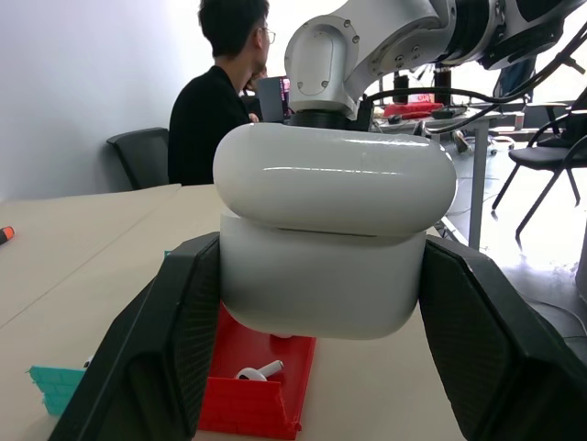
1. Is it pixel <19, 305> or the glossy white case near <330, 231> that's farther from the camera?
Pixel <19, 305>
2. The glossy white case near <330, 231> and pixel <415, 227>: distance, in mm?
18 millimetres
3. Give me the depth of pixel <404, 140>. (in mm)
81 millimetres
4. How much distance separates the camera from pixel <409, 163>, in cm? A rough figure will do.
8 centimetres
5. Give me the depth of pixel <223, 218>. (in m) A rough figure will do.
0.09 metres
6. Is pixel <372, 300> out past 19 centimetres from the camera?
No
